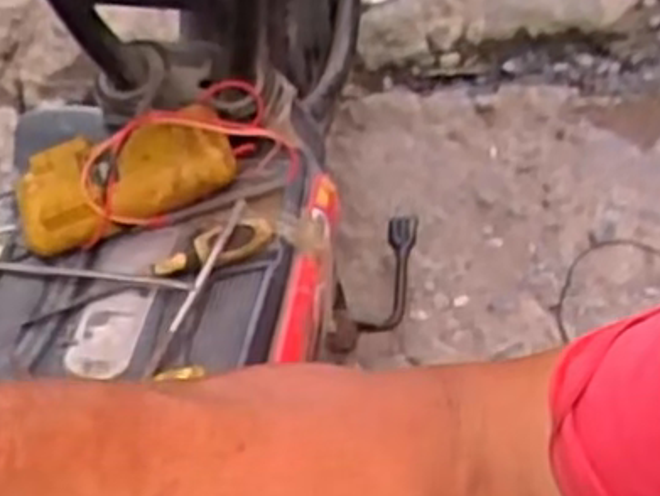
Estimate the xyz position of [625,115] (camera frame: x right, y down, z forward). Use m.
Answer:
(0.433, -0.194, 1.561)

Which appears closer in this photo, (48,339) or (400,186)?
(48,339)

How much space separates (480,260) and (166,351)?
657 millimetres

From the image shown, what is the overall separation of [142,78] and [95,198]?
156 millimetres

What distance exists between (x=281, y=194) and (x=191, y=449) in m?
0.64

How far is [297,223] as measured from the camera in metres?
0.94

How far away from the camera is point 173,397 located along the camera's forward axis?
33.0cm

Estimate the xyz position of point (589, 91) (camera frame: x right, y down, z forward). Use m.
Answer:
(0.393, -0.236, 1.612)

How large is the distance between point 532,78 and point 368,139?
29.7 cm

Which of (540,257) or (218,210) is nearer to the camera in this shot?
(218,210)

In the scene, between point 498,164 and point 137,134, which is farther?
point 498,164

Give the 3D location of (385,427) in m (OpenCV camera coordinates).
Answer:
(0.020, 0.064, 0.372)

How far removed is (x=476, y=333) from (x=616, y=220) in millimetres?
251

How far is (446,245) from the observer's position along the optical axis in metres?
1.41

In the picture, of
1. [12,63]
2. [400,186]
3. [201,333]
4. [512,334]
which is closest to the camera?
[201,333]

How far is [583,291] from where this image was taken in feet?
4.35

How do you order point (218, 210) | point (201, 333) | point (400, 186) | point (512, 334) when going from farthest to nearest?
point (400, 186)
point (512, 334)
point (218, 210)
point (201, 333)

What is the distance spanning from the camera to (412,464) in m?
0.37

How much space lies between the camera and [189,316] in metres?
0.85

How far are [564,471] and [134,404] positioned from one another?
147 mm

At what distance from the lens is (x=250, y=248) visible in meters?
0.89

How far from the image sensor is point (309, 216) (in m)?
0.96

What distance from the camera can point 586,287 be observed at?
4.360ft
